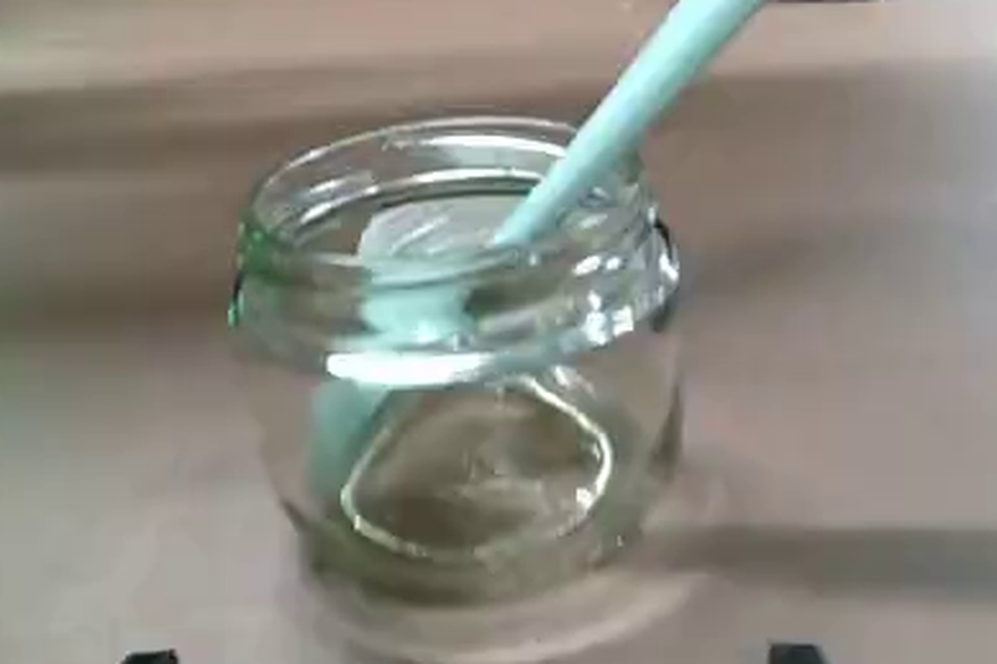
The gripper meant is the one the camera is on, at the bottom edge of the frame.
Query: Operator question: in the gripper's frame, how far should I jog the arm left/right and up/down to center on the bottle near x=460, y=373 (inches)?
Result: left: 0.2 inches, up: 1.8 inches
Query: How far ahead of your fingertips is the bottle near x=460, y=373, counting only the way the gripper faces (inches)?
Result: 0.3 inches
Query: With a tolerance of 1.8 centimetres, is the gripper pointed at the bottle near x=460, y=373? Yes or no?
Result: no
